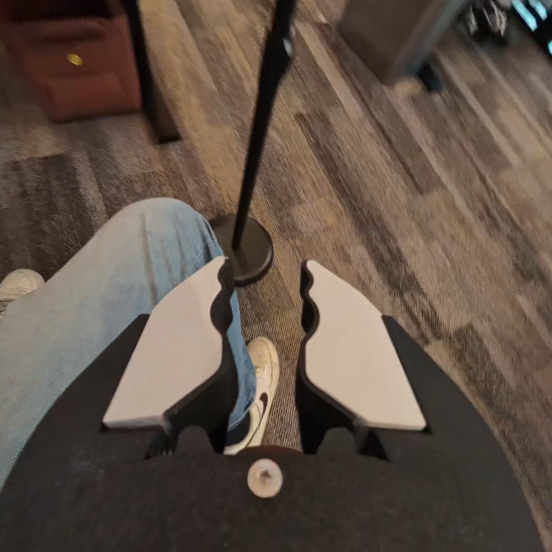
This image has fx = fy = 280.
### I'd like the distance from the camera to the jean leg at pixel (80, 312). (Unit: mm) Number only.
210

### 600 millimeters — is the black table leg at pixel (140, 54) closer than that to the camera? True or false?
False

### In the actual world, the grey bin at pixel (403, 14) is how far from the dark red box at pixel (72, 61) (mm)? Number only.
1199

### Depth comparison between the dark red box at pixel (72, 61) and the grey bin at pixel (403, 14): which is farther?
grey bin

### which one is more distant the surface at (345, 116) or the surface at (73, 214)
surface at (345, 116)

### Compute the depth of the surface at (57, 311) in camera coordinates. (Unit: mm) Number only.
206

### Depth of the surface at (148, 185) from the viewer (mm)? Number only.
895

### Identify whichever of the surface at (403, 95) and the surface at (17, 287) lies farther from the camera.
surface at (403, 95)

